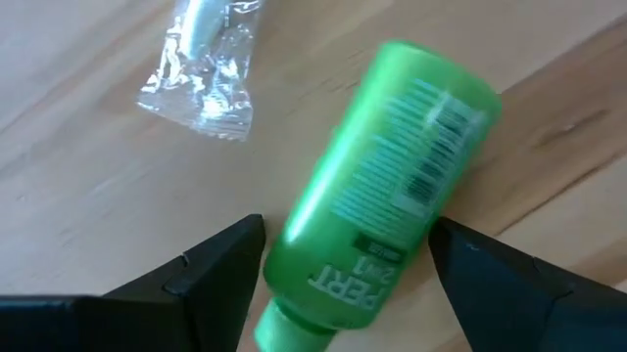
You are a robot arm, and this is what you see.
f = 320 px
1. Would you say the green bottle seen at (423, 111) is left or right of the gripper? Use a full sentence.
To grasp the green bottle seen at (423, 111), the jaws have to slide right.
